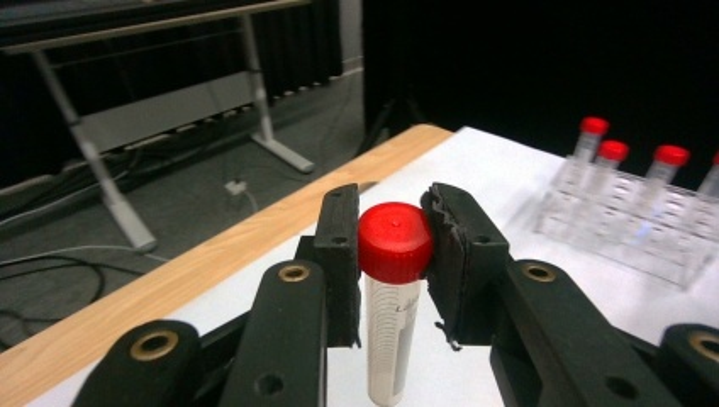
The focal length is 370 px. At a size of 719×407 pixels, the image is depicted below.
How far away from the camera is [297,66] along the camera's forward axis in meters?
2.34

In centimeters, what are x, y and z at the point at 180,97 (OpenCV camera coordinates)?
(-75.5, -45.1, 155.6)

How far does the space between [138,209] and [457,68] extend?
1.37 m

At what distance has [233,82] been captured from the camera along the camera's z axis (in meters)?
1.69

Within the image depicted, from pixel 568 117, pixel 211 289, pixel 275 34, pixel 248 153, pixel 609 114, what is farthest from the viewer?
pixel 275 34

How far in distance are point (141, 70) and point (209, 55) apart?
30.7 centimetres

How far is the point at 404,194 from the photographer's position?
0.52 m

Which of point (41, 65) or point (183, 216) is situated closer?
point (41, 65)

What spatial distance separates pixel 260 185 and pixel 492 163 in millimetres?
1229

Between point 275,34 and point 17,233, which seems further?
point 275,34

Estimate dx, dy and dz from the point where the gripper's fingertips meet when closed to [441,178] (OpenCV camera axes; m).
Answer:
(0.113, -0.043, 0.433)

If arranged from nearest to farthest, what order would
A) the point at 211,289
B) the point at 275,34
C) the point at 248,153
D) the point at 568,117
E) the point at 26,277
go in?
the point at 211,289 < the point at 568,117 < the point at 26,277 < the point at 248,153 < the point at 275,34

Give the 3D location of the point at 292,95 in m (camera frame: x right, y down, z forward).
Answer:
(-0.439, -0.722, 2.463)

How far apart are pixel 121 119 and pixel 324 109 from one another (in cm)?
114.3

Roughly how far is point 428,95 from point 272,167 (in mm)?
792

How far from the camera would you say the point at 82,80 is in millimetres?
1442

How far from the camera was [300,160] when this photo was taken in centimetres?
172.4

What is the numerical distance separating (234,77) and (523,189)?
4.964 ft

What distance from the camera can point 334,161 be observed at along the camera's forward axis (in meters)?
1.75

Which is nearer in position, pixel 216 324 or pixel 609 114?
pixel 216 324

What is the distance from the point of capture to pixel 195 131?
81.36 inches

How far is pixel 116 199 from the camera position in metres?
1.49

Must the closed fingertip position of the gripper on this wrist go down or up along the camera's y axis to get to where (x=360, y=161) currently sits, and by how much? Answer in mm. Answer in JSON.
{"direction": "up", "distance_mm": 77}

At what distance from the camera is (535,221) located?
46.5 cm

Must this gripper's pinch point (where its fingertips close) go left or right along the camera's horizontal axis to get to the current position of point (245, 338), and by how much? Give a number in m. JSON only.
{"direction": "left", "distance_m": 0.028}

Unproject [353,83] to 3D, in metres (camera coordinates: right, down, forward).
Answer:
(-0.032, -0.860, 2.642)

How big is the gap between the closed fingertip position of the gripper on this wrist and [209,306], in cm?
31.9
